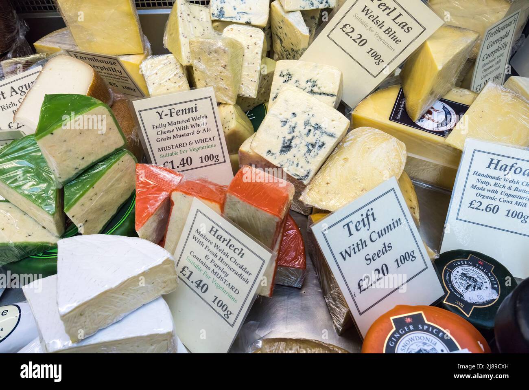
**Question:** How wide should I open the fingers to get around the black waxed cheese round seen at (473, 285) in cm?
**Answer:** 7.0 centimeters

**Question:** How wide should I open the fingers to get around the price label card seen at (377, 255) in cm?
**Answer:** 9.8 centimeters

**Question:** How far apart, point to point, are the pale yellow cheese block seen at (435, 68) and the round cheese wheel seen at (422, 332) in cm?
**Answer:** 28.6 centimeters

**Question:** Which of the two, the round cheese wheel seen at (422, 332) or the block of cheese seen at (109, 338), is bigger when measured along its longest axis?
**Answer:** the block of cheese

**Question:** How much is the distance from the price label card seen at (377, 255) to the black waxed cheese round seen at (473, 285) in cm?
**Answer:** 8.5 centimeters

